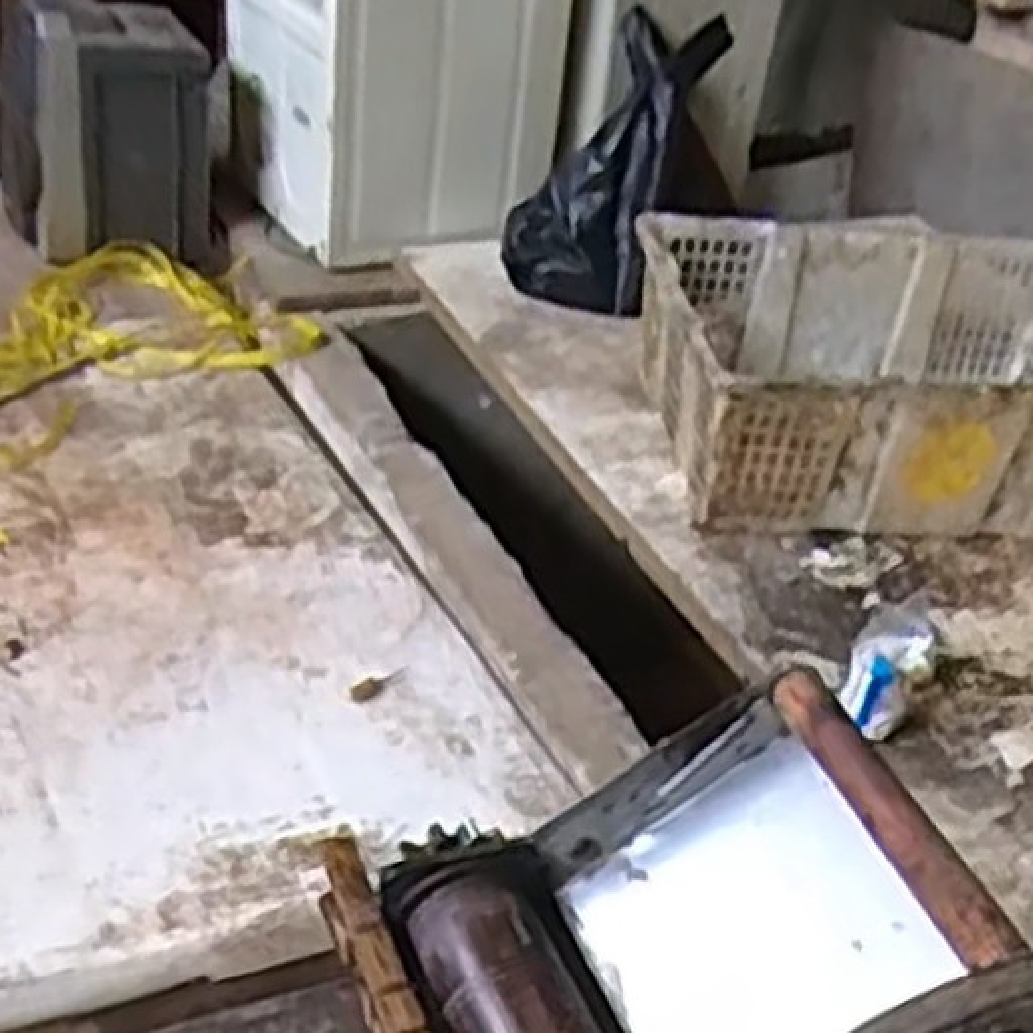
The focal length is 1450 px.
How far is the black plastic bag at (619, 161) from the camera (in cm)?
160.2
